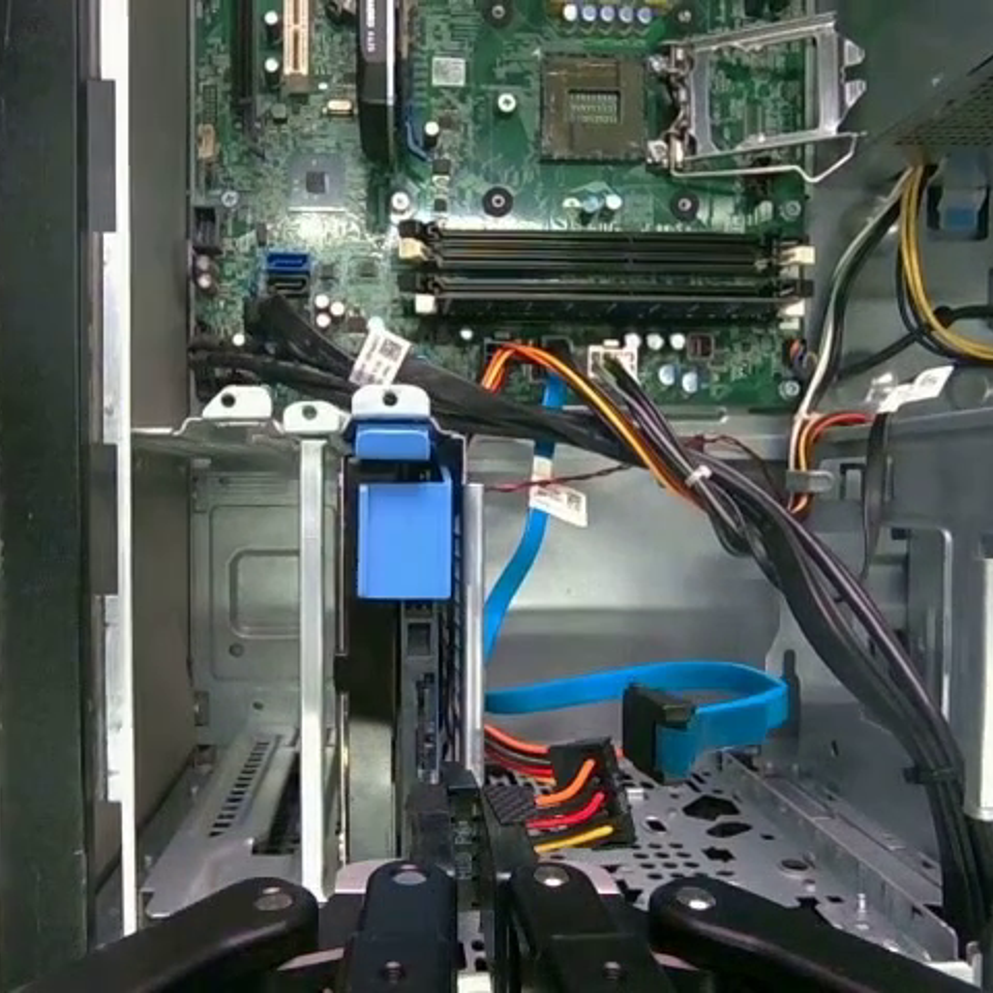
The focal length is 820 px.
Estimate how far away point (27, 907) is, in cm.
16.9
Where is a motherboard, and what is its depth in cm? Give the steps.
Position in the image: (443, 174)
Opposite edges: (193, 204), (805, 204)
Size in the image = 805 − 193 = 612 px
Physical size ≈ 24.5 cm
Depth = focal length × physical size / size in the image = 820 × 24.5 / 612 = 32.8 cm
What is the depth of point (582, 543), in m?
0.350
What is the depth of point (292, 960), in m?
0.101
